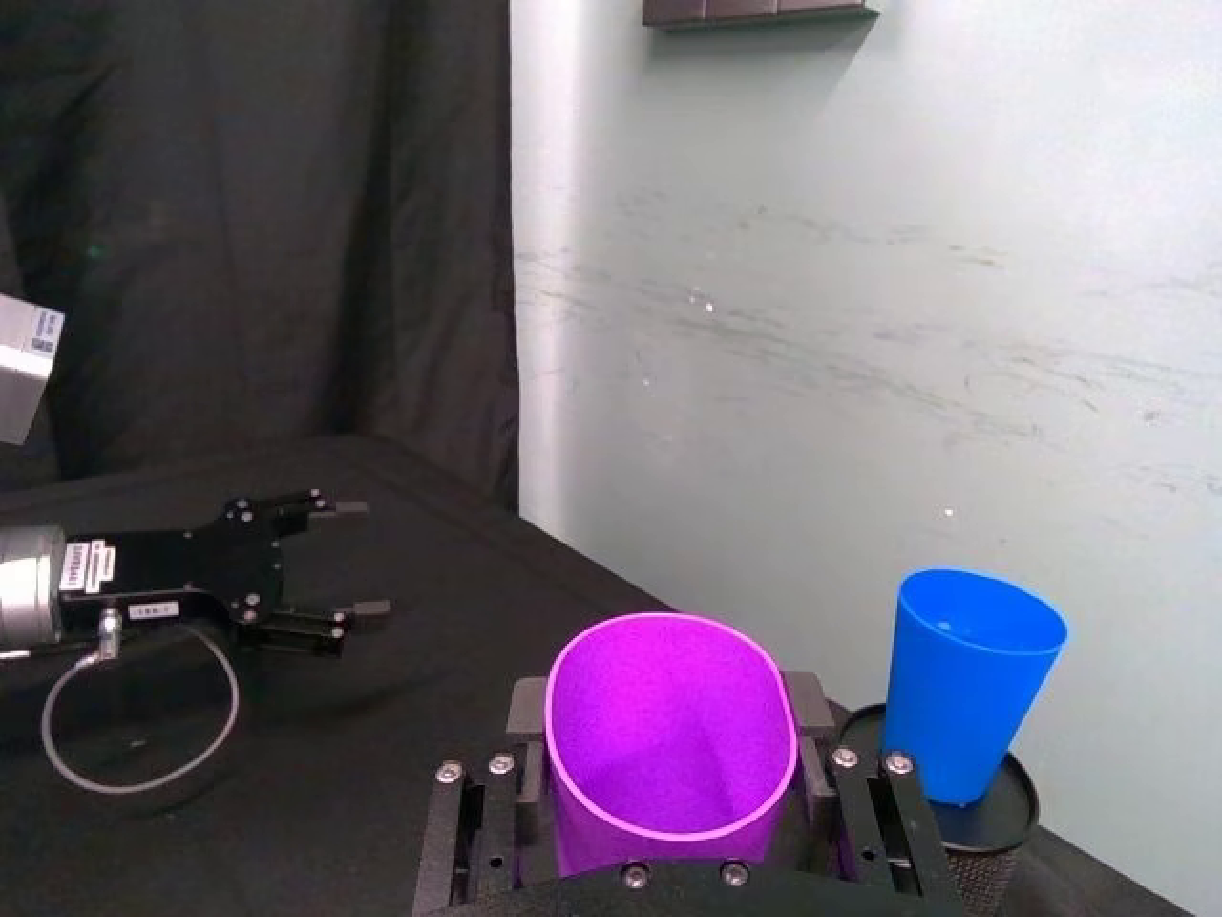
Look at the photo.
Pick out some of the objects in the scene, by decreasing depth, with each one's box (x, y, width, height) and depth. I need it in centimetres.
black mesh container: [840, 705, 199, 212], 28.8 cm
blue cup: [884, 569, 183, 237], 27.3 cm

